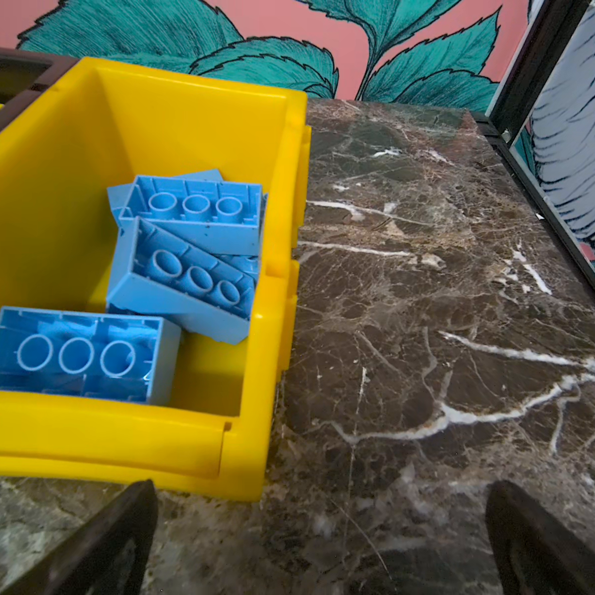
Prompt: Left of the end effector or right of it, where's the yellow bin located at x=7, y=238?
Response: To center on the yellow bin, the arm must translate left.

Prompt: how much further does the gripper need to advance to be level with the yellow bin
Response: The remaining forward travel before the fingers are even with the yellow bin is 6.5 cm.

Prompt: Given the wrist camera frame, should the end effector be moved up or down to point directly at the yellow bin?
Response: In the camera picture, the vertical way to aim at the yellow bin is up.

